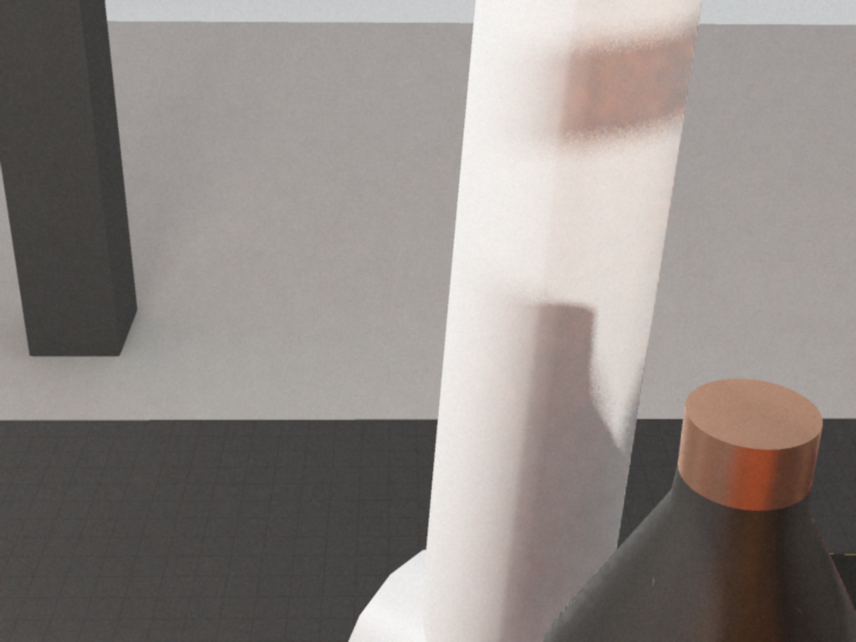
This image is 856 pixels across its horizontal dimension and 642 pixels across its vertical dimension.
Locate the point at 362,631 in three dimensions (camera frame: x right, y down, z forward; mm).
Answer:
(-25, 118, 495)

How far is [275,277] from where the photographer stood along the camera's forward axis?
2838 mm

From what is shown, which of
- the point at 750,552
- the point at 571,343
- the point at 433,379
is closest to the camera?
the point at 750,552

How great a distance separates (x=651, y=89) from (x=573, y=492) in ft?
0.445

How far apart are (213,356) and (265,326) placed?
0.500ft

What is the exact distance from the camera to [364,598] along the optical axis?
709 mm

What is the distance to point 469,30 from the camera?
4.624m

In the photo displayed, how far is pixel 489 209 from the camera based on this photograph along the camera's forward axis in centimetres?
40.5

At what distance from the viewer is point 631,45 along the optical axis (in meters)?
0.375

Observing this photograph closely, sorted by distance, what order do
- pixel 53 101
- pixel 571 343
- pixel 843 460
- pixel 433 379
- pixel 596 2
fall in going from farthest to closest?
pixel 433 379 → pixel 53 101 → pixel 843 460 → pixel 571 343 → pixel 596 2

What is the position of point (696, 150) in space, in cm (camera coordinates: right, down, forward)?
(73.4, -46.5, 356.3)

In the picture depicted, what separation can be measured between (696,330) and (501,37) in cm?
231.4

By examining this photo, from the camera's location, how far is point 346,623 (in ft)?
2.267

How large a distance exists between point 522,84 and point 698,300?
7.992 ft

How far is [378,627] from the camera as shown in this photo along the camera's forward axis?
0.492 meters

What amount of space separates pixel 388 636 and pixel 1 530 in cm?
35.7

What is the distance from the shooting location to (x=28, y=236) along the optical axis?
2.395m

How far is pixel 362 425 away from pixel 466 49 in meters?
3.684

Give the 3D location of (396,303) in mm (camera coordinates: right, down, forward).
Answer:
(-66, -38, 2734)

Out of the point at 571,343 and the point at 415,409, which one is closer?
the point at 571,343

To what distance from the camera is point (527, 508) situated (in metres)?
0.434

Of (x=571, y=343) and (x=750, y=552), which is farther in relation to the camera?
(x=571, y=343)
